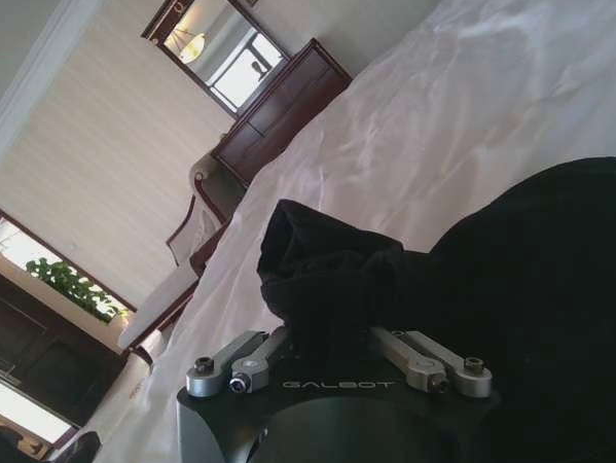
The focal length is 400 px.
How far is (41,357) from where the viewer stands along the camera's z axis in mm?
4161

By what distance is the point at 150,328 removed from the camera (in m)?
3.554

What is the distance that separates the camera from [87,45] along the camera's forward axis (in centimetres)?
329.0

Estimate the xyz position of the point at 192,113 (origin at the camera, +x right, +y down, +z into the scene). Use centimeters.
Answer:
(-100.1, -102.5, 349.2)

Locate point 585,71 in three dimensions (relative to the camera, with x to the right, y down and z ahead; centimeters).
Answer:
(24.3, -14.0, 35.1)

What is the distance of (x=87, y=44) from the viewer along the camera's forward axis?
3290 mm

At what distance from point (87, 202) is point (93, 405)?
7.118 feet

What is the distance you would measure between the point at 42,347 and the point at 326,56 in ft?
13.402

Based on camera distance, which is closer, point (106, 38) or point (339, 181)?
point (339, 181)

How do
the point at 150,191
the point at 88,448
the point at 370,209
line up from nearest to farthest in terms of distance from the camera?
the point at 370,209, the point at 88,448, the point at 150,191

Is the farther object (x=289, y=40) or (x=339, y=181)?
(x=289, y=40)

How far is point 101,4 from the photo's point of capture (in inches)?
124.42

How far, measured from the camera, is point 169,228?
12.977 ft

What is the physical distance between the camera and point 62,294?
480.4 centimetres

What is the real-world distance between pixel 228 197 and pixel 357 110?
239.5 centimetres

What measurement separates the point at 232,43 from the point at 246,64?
7.22 inches

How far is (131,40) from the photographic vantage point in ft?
10.708

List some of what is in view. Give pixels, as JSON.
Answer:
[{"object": "clothes", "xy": [321, 260]}]
